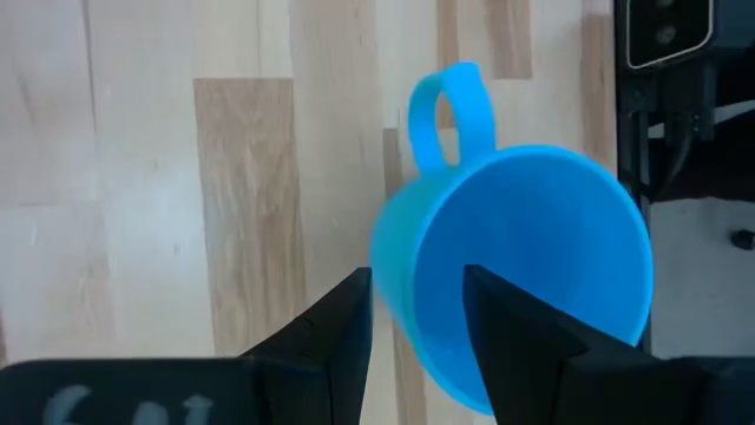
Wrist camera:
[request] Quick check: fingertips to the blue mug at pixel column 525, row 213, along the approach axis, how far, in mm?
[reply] 53
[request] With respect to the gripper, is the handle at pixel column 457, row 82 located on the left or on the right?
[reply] right
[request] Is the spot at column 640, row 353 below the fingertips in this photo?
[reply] Yep.
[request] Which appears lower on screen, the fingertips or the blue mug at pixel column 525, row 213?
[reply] The fingertips.
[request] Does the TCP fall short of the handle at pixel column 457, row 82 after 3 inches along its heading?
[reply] Nope.
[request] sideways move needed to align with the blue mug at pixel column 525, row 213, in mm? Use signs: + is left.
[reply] -49
